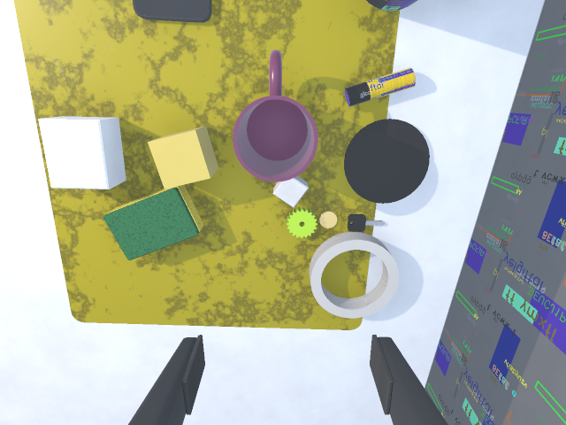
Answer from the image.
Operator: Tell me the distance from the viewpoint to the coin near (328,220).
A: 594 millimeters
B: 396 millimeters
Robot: B
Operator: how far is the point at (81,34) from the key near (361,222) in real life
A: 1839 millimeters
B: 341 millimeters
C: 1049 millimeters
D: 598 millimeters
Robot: B
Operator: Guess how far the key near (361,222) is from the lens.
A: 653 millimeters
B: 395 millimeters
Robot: B
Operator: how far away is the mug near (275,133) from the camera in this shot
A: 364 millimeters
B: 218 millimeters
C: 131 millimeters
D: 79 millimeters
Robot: A
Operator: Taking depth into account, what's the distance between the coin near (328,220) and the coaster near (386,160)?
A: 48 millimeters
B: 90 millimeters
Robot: B
